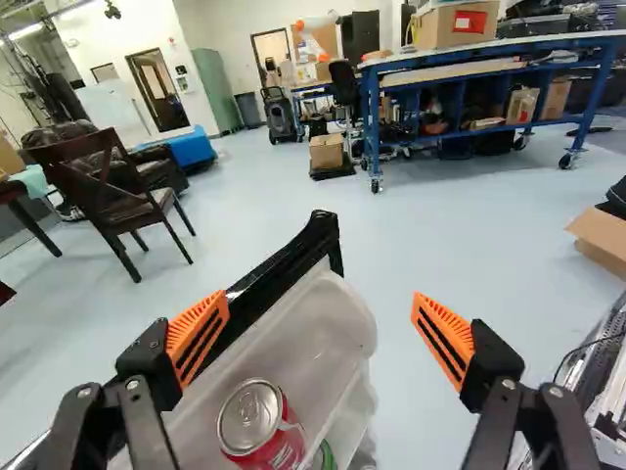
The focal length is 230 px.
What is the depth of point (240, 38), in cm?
568.1
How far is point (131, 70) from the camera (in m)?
5.368
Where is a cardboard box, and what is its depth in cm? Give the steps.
Location: (440, 32)
Opposite edges: (412, 29), (497, 20)
Span in the image = √((497 − 412)² + (29 − 20)²) = 85 px
Physical span ≈ 57.1 cm
Distance from the camera = focal length × physical span ÷ span in the image = 230 × 57.1 ÷ 85 = 154.5 cm
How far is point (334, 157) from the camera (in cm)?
275.8
